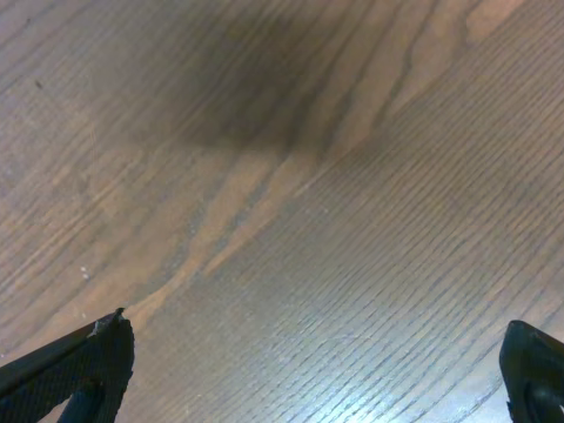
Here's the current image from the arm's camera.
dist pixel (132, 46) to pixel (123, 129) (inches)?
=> Best guess: 2.3 inches.
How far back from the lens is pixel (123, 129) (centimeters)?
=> Roughly 26.2 centimeters from the viewpoint.
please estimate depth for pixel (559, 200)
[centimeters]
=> Somewhere near 21.4 centimeters.
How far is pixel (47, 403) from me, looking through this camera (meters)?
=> Its depth is about 0.071 meters.
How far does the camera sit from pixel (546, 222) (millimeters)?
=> Looks like 215 millimeters.
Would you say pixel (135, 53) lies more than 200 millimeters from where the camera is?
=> Yep
